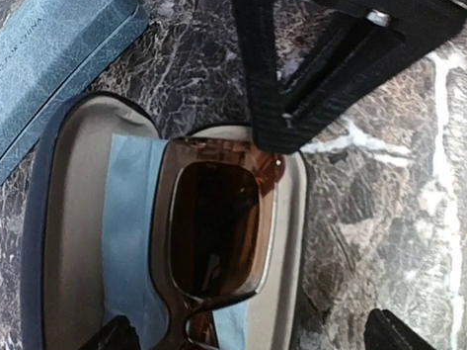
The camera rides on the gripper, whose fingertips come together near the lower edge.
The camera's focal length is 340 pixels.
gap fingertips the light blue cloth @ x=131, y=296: 0.05 m.
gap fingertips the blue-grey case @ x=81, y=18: 0.15 m.
